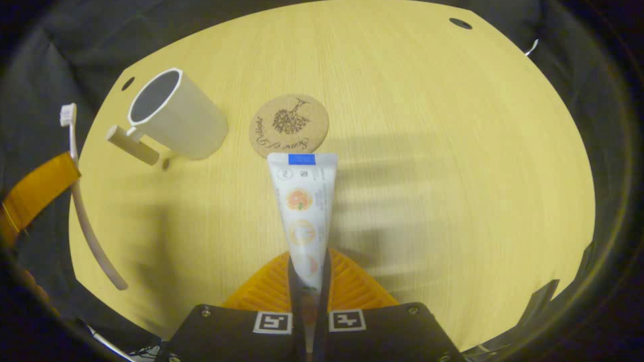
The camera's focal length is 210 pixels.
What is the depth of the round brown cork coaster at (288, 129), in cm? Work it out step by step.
Actual size ~ 9.0 cm
Edges: (249, 129), (328, 120)
Apparent size = sqrt((328 - 249)**2 + (129 - 120)**2) = 80 px
Distance = focal length * actual size / apparent size = 210 * 9.0 / 80 = 23.6 cm
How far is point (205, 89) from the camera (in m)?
0.301
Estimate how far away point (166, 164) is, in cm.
25.0
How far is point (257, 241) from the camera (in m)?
0.189
